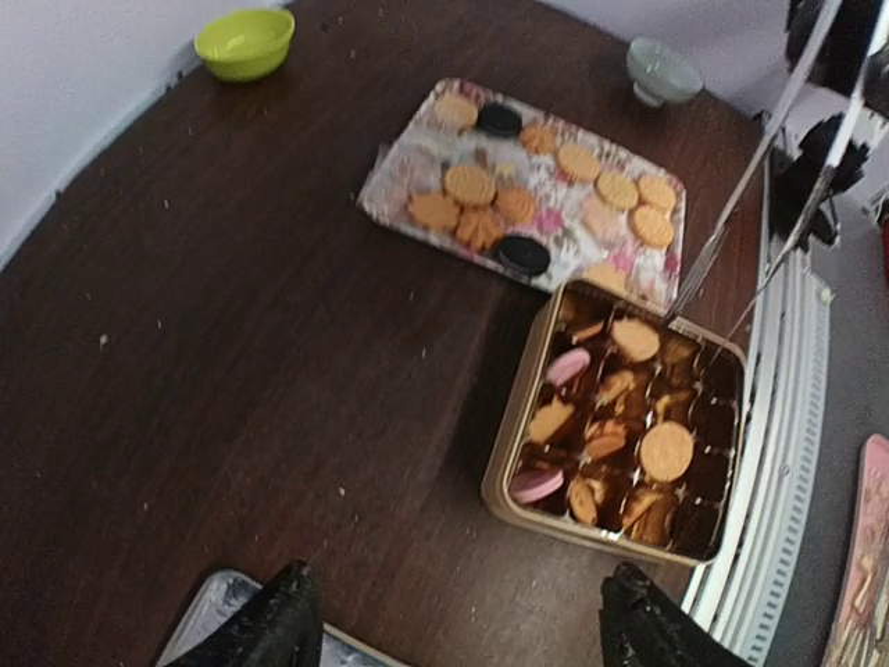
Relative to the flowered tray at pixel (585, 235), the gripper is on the left.
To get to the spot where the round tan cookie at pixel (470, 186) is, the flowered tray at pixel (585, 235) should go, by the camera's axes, 11.0 centimeters left, 3.8 centimeters up and 2.0 centimeters back.
